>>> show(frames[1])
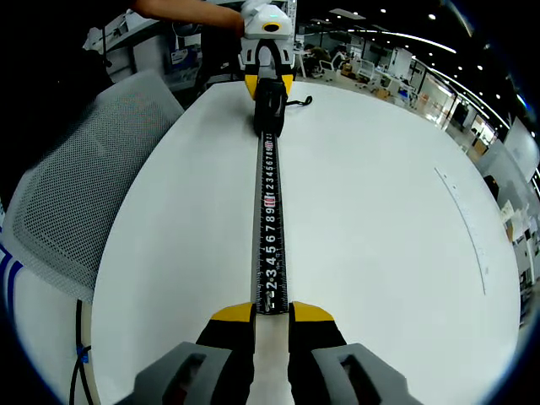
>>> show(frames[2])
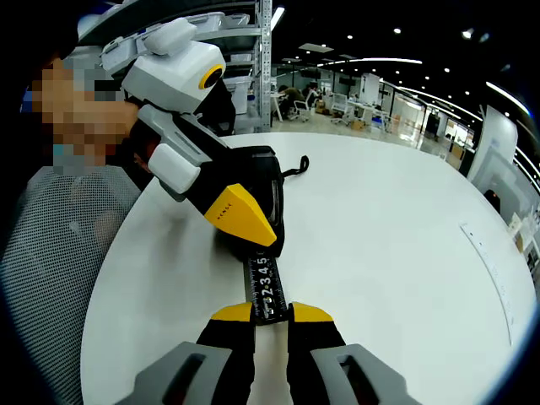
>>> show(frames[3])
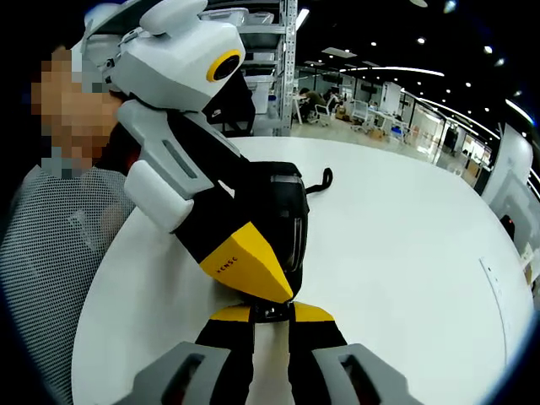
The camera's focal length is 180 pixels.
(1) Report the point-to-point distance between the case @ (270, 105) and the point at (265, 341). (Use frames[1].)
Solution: 274 millimetres
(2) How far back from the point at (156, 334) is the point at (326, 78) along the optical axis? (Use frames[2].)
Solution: 4035 millimetres
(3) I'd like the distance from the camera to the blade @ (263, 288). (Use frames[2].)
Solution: 120 millimetres
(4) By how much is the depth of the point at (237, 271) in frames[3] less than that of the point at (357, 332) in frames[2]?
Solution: 29 millimetres
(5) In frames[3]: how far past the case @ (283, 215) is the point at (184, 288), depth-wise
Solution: 38 millimetres
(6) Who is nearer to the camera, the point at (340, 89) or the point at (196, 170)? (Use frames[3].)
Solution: the point at (196, 170)
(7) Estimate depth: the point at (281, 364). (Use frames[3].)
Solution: 90 millimetres
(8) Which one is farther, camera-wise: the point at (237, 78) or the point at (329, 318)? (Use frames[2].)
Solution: the point at (237, 78)
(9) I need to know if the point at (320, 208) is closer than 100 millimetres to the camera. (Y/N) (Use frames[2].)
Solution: N
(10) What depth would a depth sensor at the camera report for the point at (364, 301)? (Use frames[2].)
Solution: 126 millimetres
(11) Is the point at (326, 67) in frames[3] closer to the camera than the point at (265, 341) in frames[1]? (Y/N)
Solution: N
